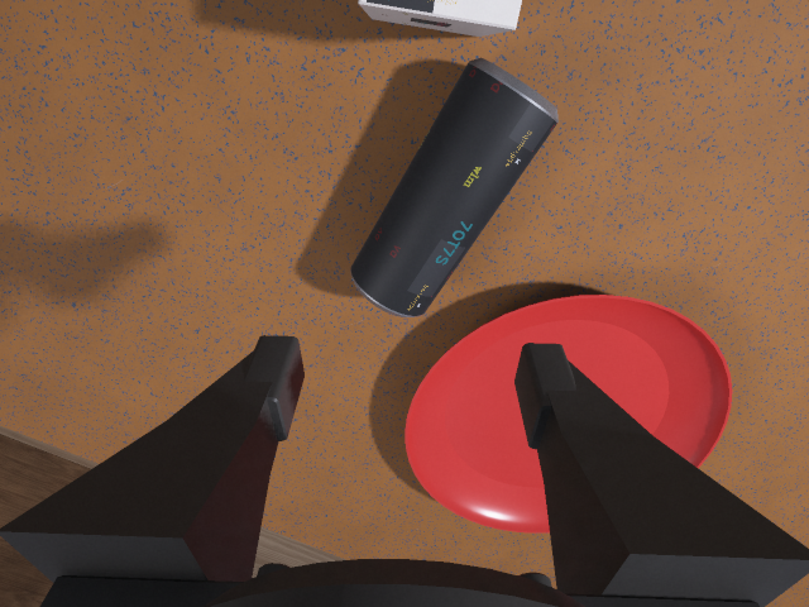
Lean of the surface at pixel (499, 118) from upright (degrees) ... 79
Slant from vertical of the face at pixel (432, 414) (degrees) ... 61
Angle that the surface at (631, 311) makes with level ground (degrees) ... 34
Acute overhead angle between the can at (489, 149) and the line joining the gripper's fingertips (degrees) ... 61
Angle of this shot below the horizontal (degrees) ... 61
